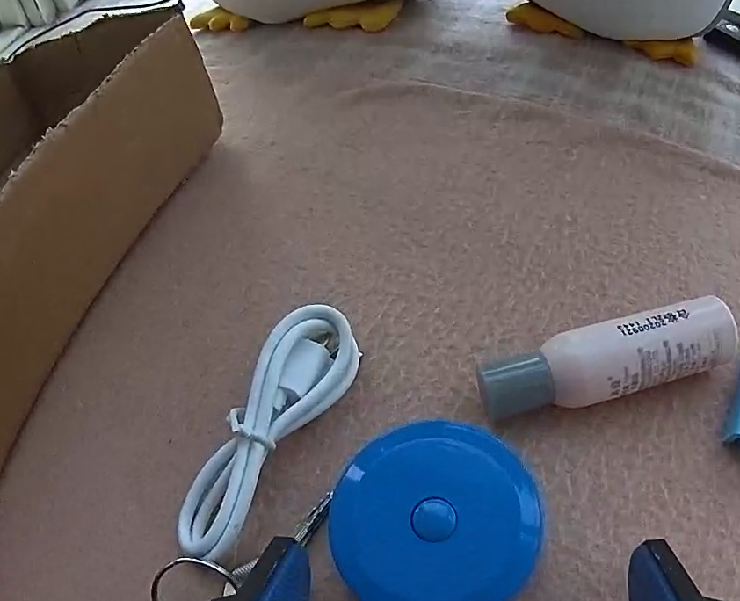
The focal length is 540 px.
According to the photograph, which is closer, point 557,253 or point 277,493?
point 277,493

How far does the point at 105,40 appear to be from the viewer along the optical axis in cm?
21.8

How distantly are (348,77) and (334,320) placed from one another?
0.156 metres

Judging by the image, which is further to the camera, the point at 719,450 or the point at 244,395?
the point at 244,395

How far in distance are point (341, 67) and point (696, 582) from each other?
0.265m

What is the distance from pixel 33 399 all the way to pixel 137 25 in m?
0.159

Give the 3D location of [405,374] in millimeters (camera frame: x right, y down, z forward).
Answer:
(10, 21, 149)

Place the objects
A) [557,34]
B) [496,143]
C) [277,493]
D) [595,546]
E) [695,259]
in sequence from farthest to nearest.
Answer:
1. [557,34]
2. [496,143]
3. [695,259]
4. [277,493]
5. [595,546]

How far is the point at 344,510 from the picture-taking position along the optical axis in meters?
0.116

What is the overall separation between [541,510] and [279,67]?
0.834 feet

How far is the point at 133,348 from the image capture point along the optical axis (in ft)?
0.572

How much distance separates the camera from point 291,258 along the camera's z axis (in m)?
0.183

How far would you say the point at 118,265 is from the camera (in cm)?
20.0

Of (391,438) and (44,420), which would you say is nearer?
(391,438)

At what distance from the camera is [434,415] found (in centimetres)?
14.1

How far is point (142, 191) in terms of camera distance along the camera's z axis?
196mm

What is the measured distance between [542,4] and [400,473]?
0.258m

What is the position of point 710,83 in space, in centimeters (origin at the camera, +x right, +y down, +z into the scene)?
(16.5, -12.2, 22.4)

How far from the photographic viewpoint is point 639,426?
128mm

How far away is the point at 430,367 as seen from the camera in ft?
0.490

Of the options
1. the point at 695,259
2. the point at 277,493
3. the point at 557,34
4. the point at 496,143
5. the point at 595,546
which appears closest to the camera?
the point at 595,546

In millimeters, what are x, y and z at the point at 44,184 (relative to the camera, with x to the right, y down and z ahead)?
(-104, -41, 149)

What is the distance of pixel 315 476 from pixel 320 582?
0.092 feet
